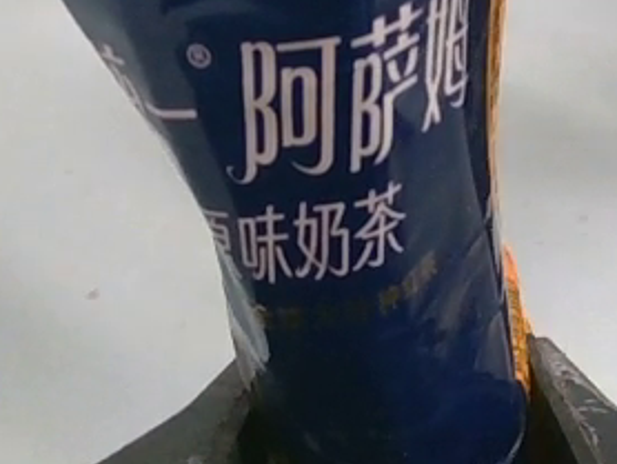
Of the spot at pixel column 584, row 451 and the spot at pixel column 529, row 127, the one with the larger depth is the spot at pixel column 529, row 127.
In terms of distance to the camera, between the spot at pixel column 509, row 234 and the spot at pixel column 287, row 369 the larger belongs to the spot at pixel column 509, row 234.
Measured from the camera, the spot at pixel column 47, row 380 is 40.3 centimeters away.
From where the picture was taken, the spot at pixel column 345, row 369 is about 9.7 centimeters away.
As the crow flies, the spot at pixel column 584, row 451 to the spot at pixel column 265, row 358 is 3.8 centimeters.
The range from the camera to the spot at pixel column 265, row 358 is 10.2 centimeters.
